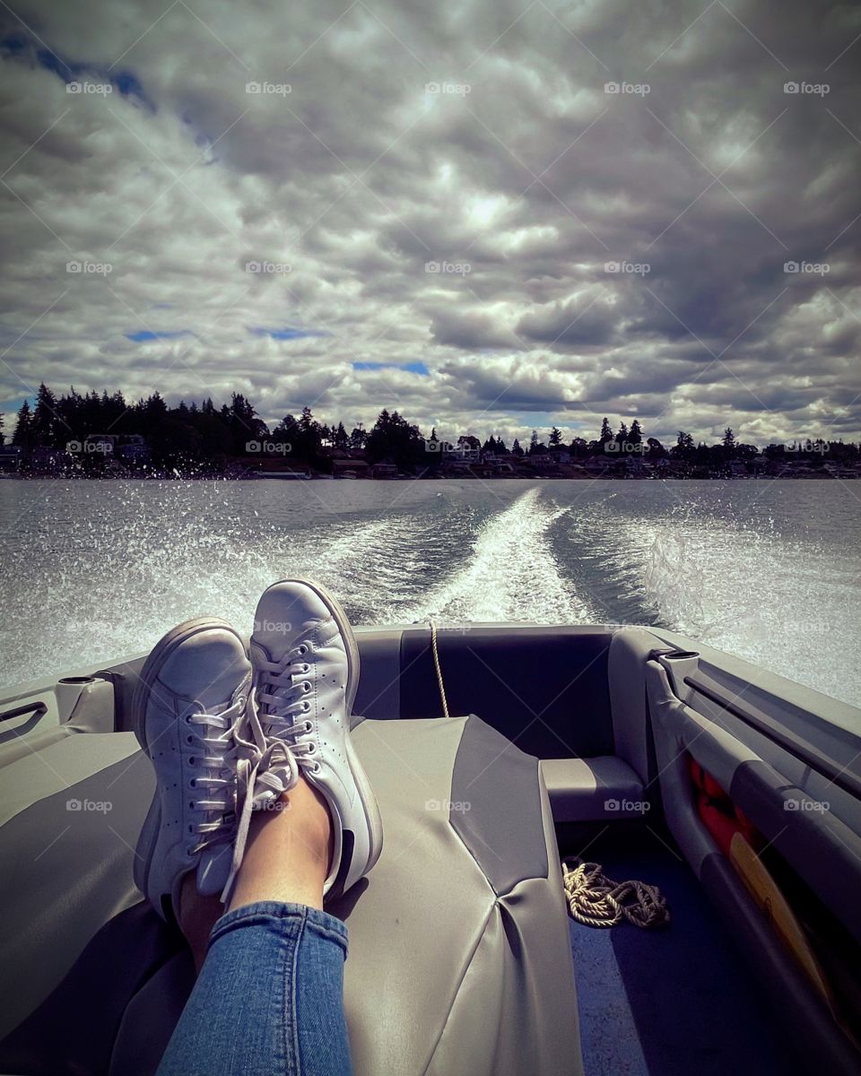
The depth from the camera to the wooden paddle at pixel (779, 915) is 766 mm.
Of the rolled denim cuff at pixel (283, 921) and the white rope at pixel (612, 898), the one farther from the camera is the white rope.
